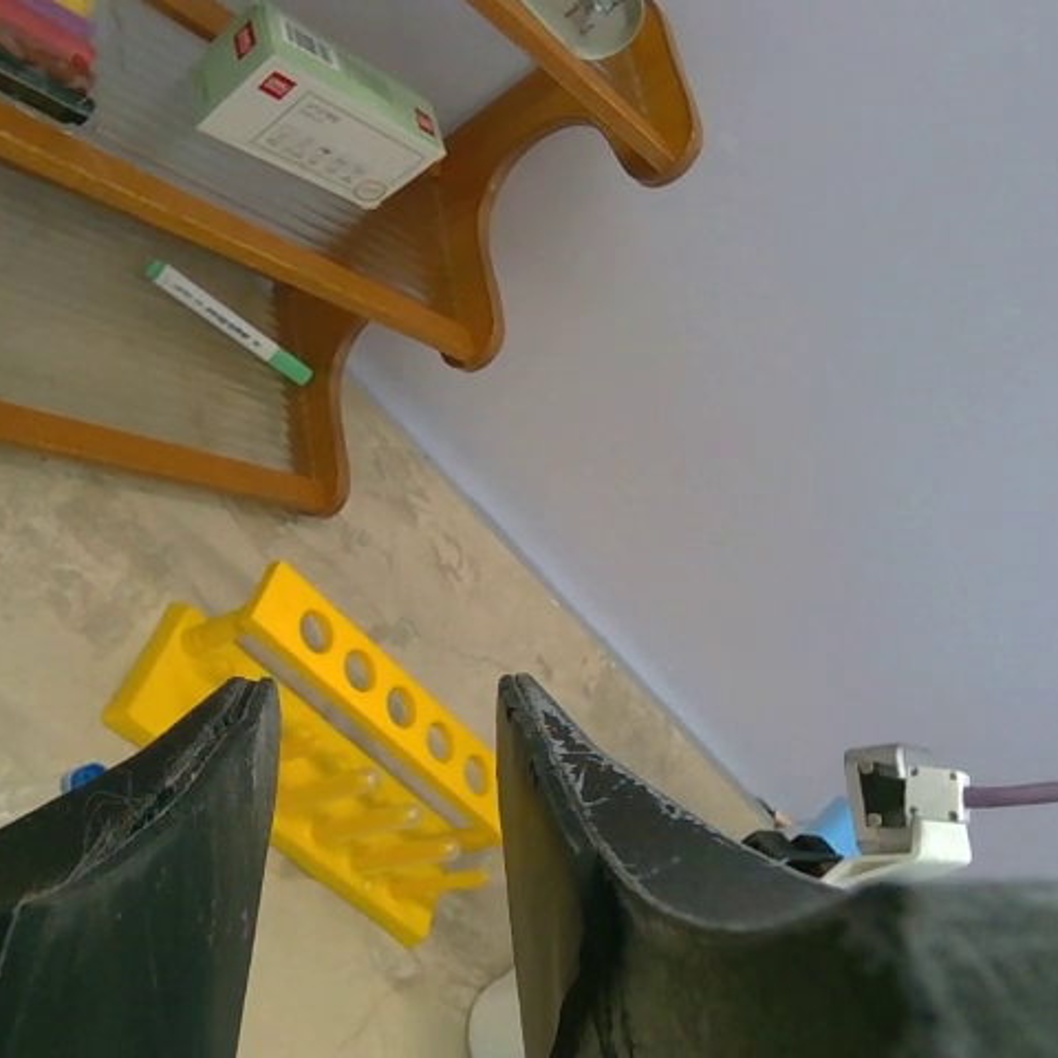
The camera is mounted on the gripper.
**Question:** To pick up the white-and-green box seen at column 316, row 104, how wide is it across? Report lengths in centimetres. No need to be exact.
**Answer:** 6 centimetres

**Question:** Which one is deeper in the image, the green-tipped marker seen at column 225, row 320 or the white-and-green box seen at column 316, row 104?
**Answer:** The green-tipped marker sits farther back.

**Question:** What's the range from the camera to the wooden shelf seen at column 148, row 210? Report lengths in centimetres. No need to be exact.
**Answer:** Roughly 38 centimetres from the viewpoint.

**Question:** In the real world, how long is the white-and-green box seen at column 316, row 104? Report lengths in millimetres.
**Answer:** About 115 millimetres, I think.

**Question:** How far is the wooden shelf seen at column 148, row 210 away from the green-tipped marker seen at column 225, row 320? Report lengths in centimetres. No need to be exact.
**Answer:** It's about 20 centimetres.

